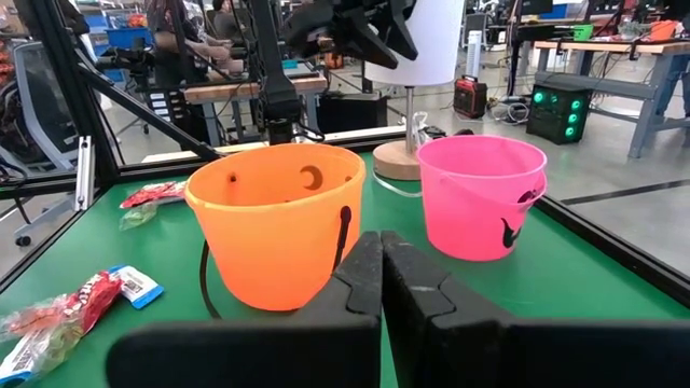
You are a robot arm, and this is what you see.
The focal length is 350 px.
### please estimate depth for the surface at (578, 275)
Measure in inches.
15.0 inches.

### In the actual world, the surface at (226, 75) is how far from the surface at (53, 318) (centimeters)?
193.4 centimeters.

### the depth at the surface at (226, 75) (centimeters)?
205.0 centimeters.

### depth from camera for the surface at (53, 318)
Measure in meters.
0.336 meters.

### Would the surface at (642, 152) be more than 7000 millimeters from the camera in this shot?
Nope.

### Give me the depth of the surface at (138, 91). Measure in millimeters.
1945 millimeters.

